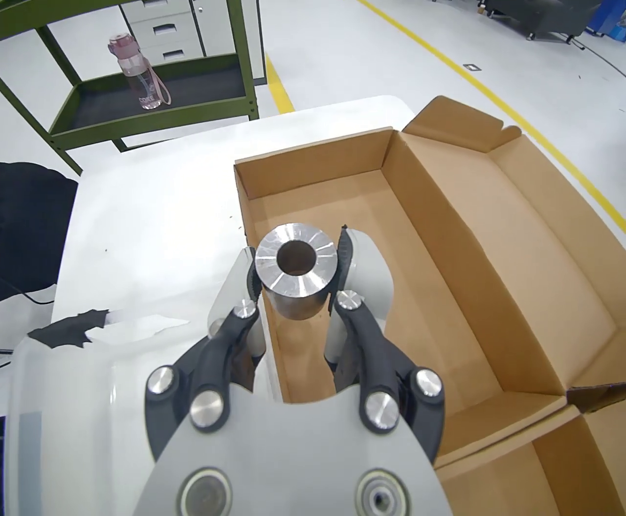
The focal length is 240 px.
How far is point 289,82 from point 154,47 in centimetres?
80.1

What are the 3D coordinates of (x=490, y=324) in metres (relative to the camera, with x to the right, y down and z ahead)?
(0.175, 0.074, 0.216)

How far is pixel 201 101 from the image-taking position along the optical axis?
762 millimetres

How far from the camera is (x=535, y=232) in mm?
285

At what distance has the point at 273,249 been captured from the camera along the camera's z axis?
11.3cm

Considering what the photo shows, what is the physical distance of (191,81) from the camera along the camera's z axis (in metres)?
0.827

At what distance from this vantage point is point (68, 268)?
0.294m

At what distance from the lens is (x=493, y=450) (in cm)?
14.2

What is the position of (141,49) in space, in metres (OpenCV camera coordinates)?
(-0.947, -1.121, 1.225)

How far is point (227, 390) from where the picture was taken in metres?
0.061

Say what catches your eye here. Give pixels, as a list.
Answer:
- clear pink drinking bottle (139, 72)

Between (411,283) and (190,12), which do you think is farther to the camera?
(190,12)

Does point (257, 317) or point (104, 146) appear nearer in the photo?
point (257, 317)

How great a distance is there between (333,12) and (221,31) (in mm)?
1538

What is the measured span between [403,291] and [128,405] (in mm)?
310

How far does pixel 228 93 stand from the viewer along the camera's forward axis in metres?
0.779

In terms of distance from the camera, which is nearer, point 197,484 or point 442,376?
point 197,484

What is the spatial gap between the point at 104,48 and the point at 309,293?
10.074 ft
